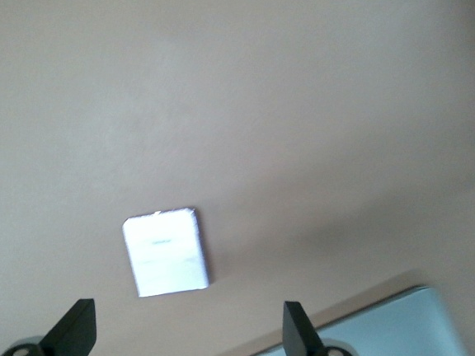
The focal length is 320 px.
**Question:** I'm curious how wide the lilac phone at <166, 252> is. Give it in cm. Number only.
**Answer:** 8.0

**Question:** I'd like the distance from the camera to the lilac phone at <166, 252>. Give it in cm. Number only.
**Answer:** 33.4

